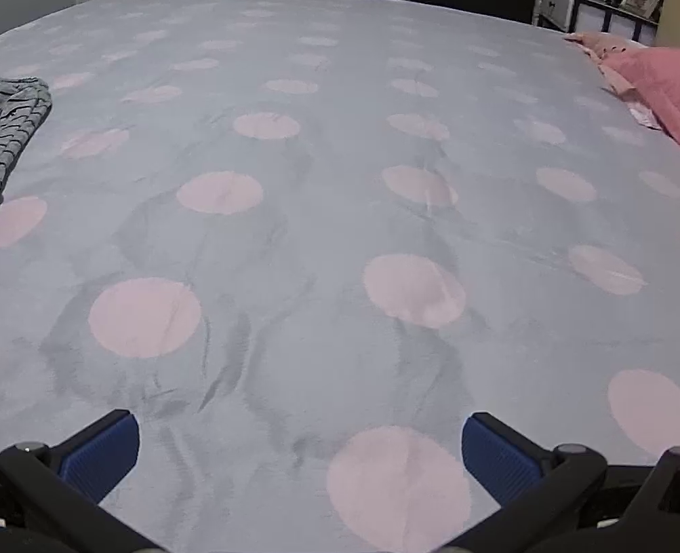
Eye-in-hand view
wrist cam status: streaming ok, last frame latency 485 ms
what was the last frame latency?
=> The last frame latency was 485 ms.
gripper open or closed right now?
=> open, jaws apart
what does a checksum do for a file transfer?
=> It lets you check that the data arrived without being corrupted.
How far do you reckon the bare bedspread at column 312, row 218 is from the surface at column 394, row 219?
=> 0.068 meters.
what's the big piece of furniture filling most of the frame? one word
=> bed
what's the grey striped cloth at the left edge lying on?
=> the polka-dot sheet
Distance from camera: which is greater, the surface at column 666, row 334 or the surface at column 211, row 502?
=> The surface at column 666, row 334.
